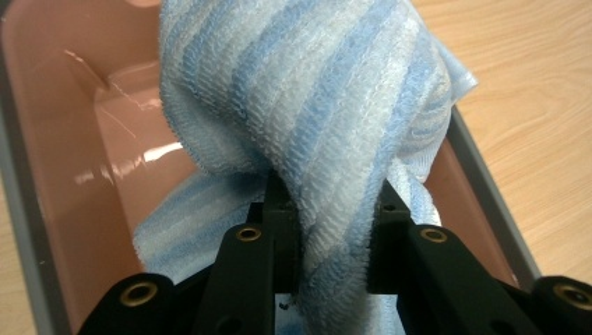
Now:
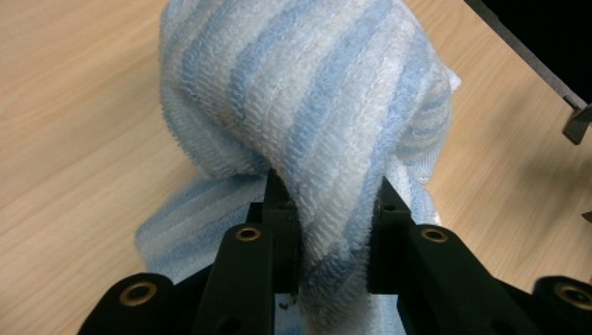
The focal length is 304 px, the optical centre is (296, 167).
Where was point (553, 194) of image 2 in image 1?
out of view
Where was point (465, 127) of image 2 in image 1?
out of view
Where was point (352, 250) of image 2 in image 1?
moved
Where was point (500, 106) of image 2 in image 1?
out of view
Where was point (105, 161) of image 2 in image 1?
[444, 12]
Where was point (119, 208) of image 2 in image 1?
[449, 43]
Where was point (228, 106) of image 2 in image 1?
moved
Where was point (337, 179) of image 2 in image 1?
moved
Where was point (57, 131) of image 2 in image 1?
out of view
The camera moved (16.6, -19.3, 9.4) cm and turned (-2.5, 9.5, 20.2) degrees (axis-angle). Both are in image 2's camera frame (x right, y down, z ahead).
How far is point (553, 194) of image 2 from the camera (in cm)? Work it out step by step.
In image 1: out of view, so can't triangulate
Depth: about 30.0 cm
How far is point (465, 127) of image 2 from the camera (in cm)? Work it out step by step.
In image 1: out of view, so can't triangulate
Depth: about 29.8 cm
